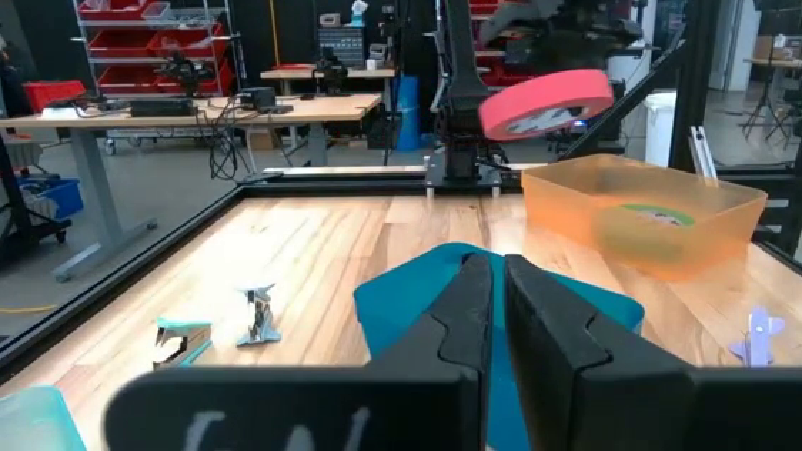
Operator: What lateral offset do the fingertips have to make up to be aligned with the stapler located at 183,336 (inches)?
Robot: 10.0 to the left
Operator: What's the gripper-frame vertical offset between the gripper's line and the stapler located at 183,336 (inches)?
Robot: 7.8 down
Operator: How far is it, along the gripper's heading, from the fingertips to the stapler located at 183,336 (inches)?
Robot: 9.5
